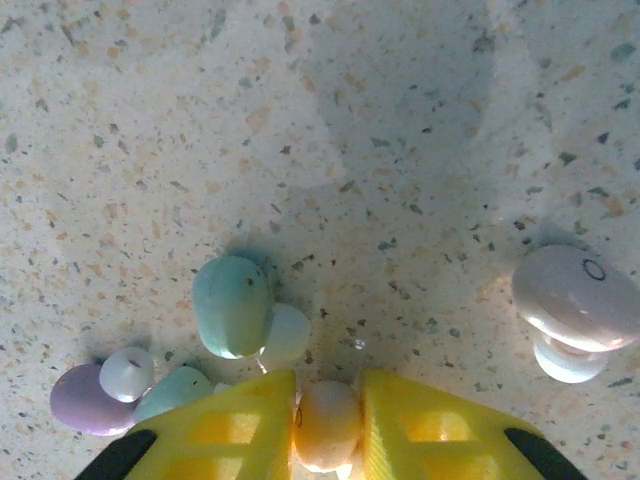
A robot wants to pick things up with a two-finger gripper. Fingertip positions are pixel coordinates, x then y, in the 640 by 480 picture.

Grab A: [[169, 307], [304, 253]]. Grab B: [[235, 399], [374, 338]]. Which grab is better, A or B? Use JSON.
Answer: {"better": "A", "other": "slips"}

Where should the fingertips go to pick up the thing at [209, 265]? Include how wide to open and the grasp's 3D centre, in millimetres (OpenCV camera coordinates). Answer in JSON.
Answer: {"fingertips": [[187, 342], [326, 269]], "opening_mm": 40, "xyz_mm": [-15, 14, 85]}

